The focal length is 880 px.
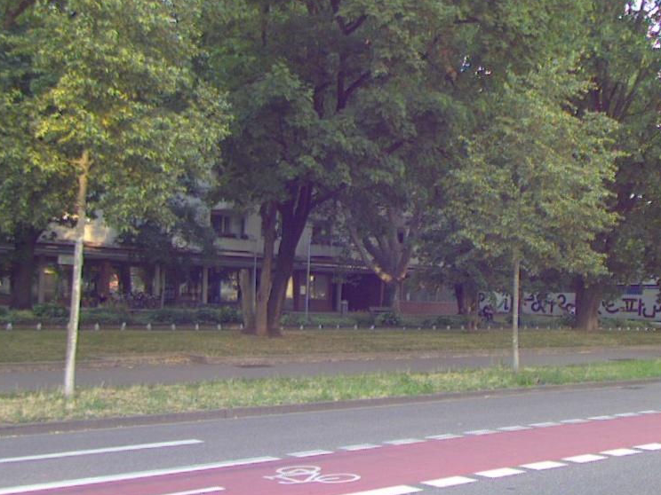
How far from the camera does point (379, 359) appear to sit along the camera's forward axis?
68.5ft

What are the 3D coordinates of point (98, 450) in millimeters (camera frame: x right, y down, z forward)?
(-2440, 2049, 9089)

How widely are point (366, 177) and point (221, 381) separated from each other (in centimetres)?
539

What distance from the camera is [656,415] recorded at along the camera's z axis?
12.7 m

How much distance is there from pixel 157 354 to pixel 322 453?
10957 millimetres

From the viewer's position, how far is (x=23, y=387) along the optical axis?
43.7 ft

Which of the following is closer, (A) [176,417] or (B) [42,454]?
(B) [42,454]

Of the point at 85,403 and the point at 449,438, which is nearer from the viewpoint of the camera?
the point at 449,438

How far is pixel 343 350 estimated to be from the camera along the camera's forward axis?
69.6 feet

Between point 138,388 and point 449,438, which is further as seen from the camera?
point 138,388

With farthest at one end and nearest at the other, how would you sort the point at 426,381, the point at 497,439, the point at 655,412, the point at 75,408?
the point at 426,381, the point at 655,412, the point at 75,408, the point at 497,439

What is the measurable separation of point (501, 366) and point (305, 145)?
6.34 metres

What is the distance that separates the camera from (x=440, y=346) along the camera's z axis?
24.2 m

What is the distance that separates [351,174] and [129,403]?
7295 millimetres

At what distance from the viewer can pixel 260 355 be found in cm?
1963

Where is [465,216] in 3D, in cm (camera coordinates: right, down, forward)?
(280, -60, 1835)

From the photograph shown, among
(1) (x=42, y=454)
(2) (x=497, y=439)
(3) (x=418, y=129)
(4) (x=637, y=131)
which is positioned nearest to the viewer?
(1) (x=42, y=454)

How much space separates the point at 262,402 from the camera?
12806 millimetres

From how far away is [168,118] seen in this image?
1189 centimetres

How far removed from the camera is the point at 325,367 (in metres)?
18.5

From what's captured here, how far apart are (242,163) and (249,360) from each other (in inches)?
164

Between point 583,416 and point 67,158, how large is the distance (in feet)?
26.6

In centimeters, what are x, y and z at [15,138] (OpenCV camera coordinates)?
(-420, -138, 1183)
